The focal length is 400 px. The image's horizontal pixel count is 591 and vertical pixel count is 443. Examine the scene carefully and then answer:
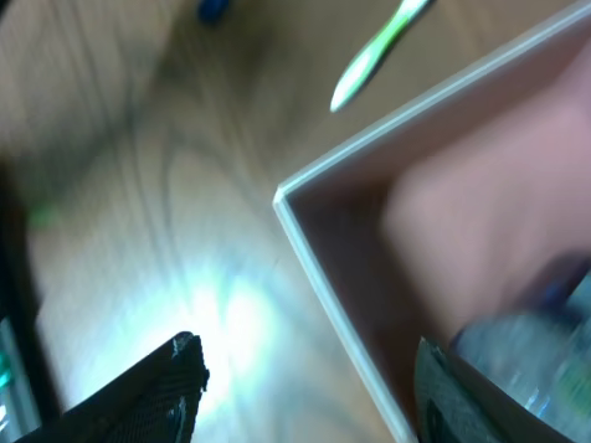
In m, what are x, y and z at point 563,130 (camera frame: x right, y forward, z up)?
(0.172, 0.253, 0.058)

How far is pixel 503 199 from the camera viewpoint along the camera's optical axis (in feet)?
0.833

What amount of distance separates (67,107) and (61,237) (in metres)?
0.113

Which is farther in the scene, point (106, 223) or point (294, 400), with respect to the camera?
point (106, 223)

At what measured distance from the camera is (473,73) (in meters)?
0.182

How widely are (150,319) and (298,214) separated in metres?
0.159

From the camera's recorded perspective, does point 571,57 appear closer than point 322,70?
Yes

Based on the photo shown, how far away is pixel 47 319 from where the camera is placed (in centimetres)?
31.5

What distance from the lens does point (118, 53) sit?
34.5 cm

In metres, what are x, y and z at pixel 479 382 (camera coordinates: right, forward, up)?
(0.032, 0.069, -0.028)

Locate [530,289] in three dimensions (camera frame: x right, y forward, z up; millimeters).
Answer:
(143, 241, -42)

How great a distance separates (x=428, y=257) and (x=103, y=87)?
296 millimetres

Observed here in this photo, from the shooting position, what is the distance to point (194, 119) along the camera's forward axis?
0.317 m

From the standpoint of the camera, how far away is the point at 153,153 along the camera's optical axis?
0.319 m

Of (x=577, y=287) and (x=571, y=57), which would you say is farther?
(x=571, y=57)

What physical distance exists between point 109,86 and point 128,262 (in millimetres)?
152

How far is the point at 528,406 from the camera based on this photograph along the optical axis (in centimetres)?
16.1

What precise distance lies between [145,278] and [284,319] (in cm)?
11.1

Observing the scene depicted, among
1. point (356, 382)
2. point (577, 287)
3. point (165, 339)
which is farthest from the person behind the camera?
point (165, 339)

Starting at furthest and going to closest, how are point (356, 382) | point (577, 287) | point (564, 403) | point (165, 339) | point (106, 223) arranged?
point (106, 223) → point (165, 339) → point (356, 382) → point (577, 287) → point (564, 403)

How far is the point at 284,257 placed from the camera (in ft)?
0.921

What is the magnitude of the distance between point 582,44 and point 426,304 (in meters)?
0.171

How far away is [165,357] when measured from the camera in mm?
77
